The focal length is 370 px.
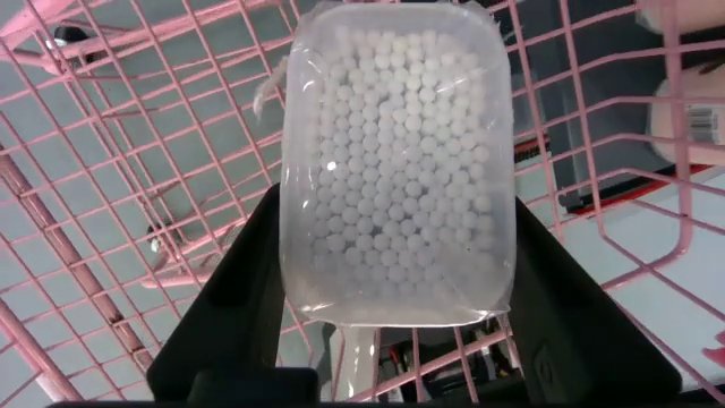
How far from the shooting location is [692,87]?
0.839ft

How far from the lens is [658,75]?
294 millimetres

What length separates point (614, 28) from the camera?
27.8 centimetres

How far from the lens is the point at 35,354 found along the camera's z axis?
0.26m

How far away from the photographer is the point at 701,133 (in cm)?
25.1

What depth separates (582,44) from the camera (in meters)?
0.28

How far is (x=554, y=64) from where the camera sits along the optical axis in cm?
29.1
